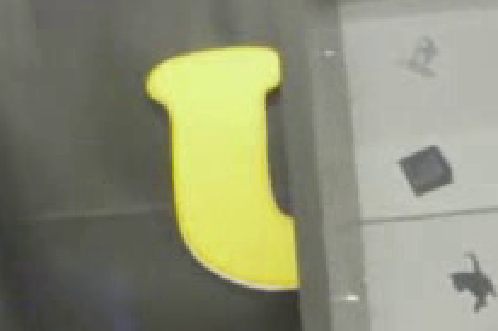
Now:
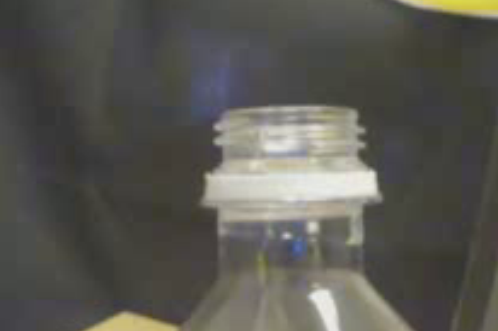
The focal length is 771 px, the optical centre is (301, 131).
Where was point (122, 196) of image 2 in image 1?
out of view
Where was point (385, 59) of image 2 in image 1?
out of view
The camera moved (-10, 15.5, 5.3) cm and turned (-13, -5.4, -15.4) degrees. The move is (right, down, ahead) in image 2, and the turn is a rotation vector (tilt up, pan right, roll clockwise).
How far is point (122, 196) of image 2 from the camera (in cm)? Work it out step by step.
In image 1: out of view, so can't triangulate
Estimated depth ~ 93.3 cm
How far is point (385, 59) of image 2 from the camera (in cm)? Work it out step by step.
In image 1: out of view, so can't triangulate
Estimated depth ~ 84.9 cm
